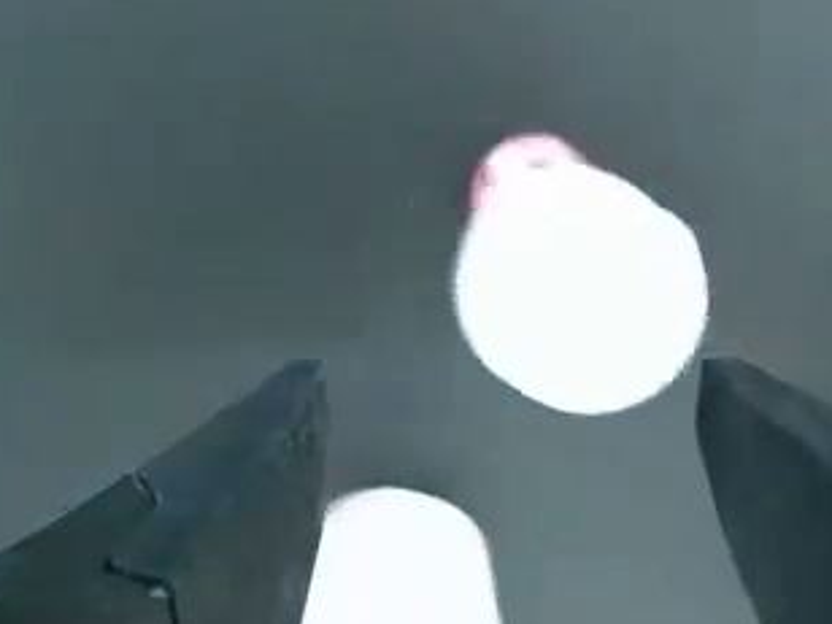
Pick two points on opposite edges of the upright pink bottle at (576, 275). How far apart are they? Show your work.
True span ≈ 2.3 cm
Edges: (510, 384), (633, 184)
Span in pixels = sqrt((633 - 510)^2 + (384 - 184)^2) = 235 px
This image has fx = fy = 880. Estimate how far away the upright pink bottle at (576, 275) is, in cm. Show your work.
Distance from the camera = focal length * true span / span in pixels = 880 * 2.3 / 235 = 8.6 cm
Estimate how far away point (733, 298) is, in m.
0.167
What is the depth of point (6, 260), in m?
0.157
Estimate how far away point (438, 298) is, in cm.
16.4
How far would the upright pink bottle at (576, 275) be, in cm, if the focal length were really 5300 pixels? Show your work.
Distance from the camera = focal length * true span / span in pixels = 5300 * 2.3 / 235 = 51.9 cm
